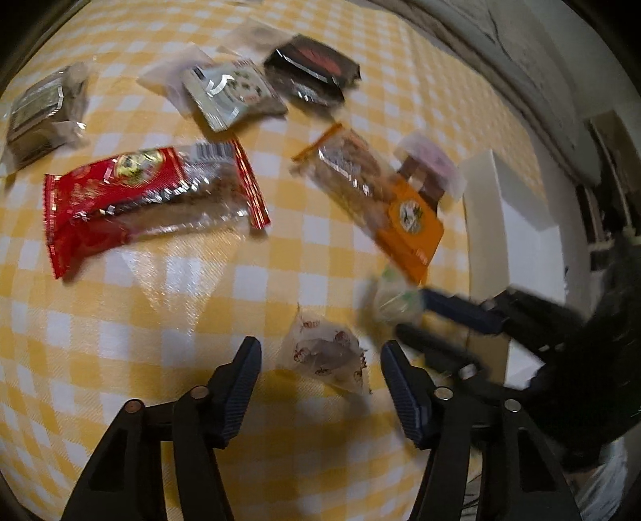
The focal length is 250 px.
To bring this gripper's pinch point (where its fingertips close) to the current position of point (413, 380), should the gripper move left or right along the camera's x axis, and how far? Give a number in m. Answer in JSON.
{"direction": "right", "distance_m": 0.036}

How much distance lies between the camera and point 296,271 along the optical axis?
0.148 m

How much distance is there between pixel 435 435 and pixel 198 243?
14.1 cm

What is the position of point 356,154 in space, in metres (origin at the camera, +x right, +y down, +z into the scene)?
(0.028, -0.093, 0.173)

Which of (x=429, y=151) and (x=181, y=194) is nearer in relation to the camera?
(x=181, y=194)

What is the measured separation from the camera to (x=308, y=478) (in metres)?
0.141

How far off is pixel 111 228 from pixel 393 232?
184mm

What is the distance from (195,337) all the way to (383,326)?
0.124 m

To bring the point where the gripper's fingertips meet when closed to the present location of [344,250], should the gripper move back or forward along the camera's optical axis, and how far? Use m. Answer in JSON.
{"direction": "forward", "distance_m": 0.032}

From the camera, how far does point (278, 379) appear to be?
141 mm

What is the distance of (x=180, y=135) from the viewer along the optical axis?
126mm

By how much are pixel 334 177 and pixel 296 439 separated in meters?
0.180

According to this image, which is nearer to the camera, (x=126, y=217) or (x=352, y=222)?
(x=126, y=217)

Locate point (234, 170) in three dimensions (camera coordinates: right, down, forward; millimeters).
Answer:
(-50, -62, 130)

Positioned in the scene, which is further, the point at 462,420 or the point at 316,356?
the point at 316,356

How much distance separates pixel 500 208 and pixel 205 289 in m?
0.253

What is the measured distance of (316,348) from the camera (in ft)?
0.470

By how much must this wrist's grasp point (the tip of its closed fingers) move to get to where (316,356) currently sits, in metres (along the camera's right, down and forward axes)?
(-0.002, 0.012, 0.012)

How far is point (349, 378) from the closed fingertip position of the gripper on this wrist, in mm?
41

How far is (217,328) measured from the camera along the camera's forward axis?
0.425ft

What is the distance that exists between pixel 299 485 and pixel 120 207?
217mm

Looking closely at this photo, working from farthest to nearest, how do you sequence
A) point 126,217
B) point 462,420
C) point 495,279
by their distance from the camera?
point 495,279 → point 126,217 → point 462,420

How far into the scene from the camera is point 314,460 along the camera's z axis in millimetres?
145

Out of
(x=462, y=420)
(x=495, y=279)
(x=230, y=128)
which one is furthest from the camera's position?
(x=495, y=279)

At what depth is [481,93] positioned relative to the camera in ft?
1.024

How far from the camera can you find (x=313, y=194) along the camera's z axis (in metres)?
0.156

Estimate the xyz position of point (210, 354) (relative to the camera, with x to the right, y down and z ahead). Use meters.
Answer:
(-0.061, 0.043, 0.127)
